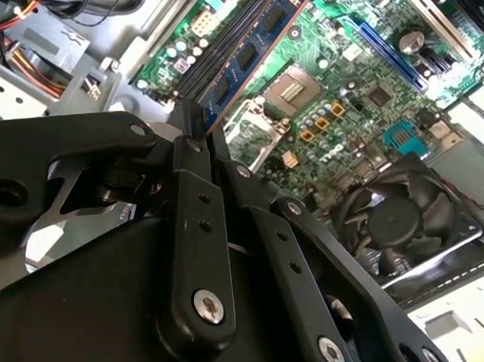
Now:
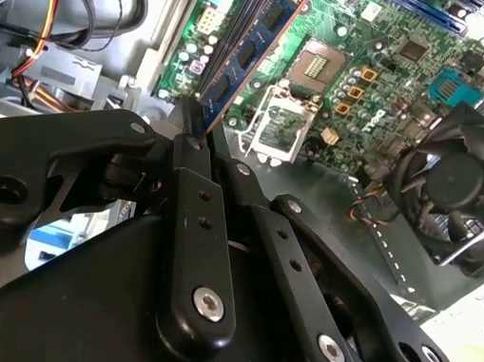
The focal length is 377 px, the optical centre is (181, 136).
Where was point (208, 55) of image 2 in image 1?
[196, 57]
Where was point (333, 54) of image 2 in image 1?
[310, 83]
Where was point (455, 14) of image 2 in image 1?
[422, 73]
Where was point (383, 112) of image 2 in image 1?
[341, 147]
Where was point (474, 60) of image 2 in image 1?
[428, 117]
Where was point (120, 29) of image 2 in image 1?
[115, 11]
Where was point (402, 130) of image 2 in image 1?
[354, 167]
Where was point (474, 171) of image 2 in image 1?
[412, 216]
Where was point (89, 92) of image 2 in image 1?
[70, 66]
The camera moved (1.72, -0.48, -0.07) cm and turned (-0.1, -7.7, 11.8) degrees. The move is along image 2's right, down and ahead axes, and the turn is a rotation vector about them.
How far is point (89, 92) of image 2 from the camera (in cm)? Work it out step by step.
Match in image 1: (70, 66)
Lens distortion: small
With the camera's turn undone = (70, 66) rotated by (0.1, 7.7, -11.8) degrees = (111, 86)
Disparity in x = 111 − 89 = 22 px
Pixels from centre = 111 − 181 = -70 px
Depth = (focal length × move right − pixels from centre × move ahead) ÷ disparity = (377 × 1.72 − (-70) × (-0.07)) ÷ 22 = (648.44 − 4.9) ÷ 22 = 643.54 ÷ 22 = 29.3 cm
